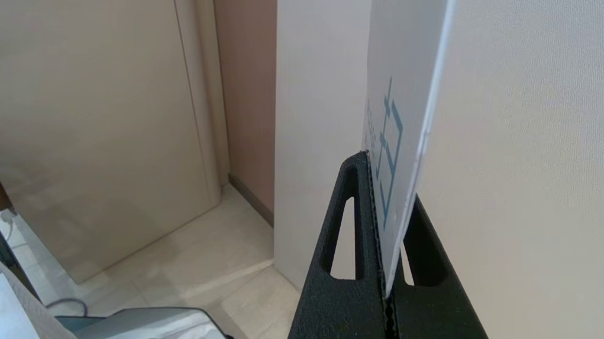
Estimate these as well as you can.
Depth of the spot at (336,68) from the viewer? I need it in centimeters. I'd say 47.7 cm.
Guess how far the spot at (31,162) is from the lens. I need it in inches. Somewhere near 28.0 in.
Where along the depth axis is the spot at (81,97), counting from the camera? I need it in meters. About 0.714 m.
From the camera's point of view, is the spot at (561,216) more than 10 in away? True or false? true
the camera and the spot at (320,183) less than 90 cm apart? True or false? true
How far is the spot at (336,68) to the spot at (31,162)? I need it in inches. Best guess: 23.1 in.
